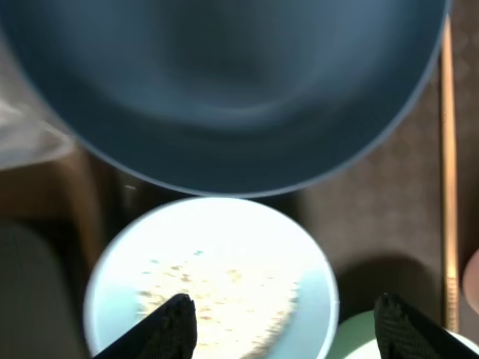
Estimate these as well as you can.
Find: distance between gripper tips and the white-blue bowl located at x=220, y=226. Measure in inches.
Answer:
4.4 in
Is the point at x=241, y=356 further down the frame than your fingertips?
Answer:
yes
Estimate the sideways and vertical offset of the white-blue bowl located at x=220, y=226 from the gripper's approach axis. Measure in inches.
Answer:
1.4 in to the left and 1.4 in down
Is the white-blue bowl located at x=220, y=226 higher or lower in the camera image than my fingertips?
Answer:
higher
